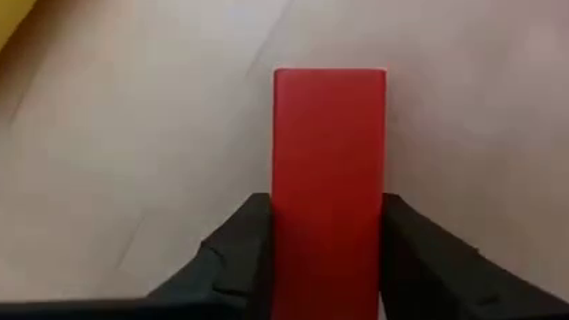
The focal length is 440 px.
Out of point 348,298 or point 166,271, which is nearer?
point 348,298

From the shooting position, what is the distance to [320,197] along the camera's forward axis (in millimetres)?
96

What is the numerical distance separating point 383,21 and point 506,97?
0.036m

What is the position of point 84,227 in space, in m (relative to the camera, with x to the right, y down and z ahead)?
(-0.059, 0.020, 0.131)

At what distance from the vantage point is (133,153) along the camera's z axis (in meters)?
0.125

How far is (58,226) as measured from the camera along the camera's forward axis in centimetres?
13.3

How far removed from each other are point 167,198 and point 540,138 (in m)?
0.099

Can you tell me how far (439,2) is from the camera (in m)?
0.107

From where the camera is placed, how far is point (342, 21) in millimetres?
111

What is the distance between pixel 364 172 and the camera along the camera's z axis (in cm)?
9.5

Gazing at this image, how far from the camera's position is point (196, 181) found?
124mm

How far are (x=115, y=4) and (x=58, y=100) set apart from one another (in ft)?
0.106

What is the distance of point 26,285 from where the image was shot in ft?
0.451

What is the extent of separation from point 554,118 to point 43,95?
0.138 metres

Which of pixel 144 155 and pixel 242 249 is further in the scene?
pixel 144 155

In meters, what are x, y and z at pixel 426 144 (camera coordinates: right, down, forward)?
(0.036, -0.004, 0.113)

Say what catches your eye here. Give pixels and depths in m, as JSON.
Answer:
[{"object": "red block", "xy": [328, 188], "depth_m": 0.096}]

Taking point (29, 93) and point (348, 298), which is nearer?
point (348, 298)
